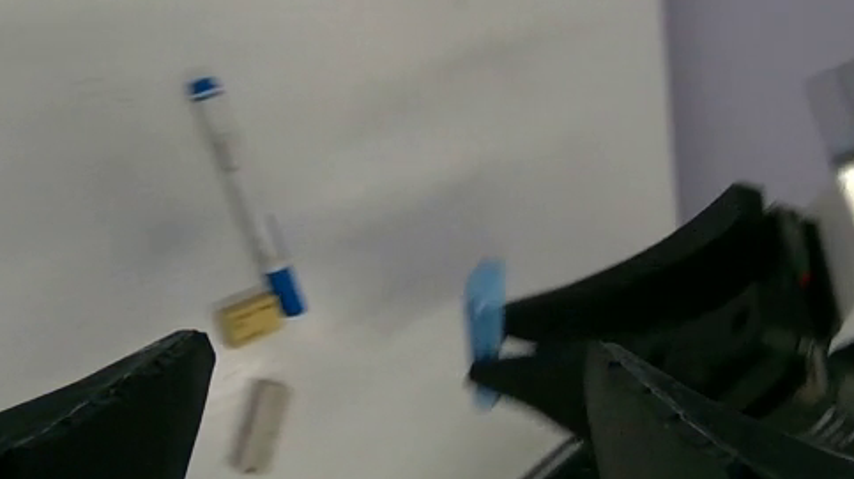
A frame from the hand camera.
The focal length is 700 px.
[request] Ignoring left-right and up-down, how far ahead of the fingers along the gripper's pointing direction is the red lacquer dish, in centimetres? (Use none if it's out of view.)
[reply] none
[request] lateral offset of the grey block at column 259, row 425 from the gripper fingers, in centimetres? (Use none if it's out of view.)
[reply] Maybe 9.0 centimeters to the left.
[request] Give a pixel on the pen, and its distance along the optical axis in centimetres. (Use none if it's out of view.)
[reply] column 244, row 193, 39.6 centimeters
